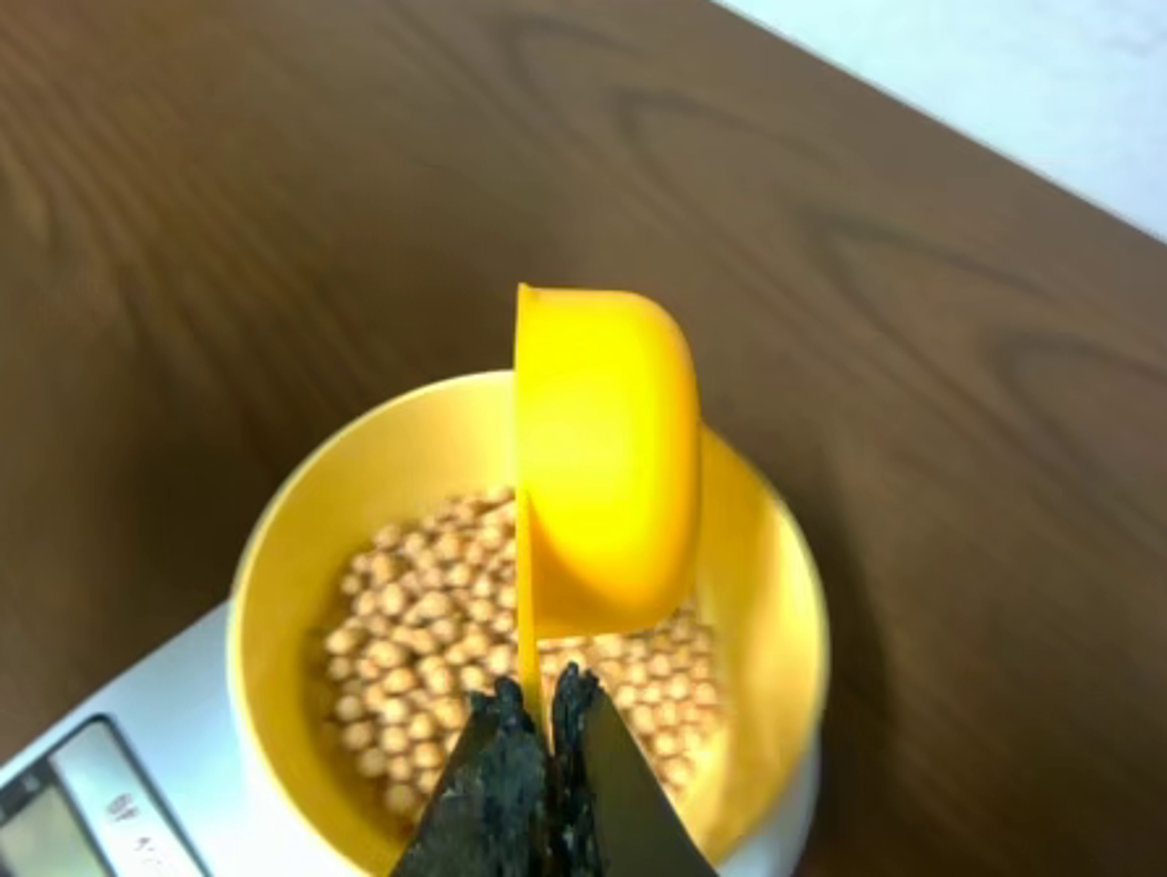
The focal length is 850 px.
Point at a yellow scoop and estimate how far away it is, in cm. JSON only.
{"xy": [603, 483], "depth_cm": 11.7}
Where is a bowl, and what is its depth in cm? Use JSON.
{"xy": [791, 600], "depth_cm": 17.6}
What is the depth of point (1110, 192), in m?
0.36
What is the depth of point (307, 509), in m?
0.19
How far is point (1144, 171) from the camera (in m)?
0.35
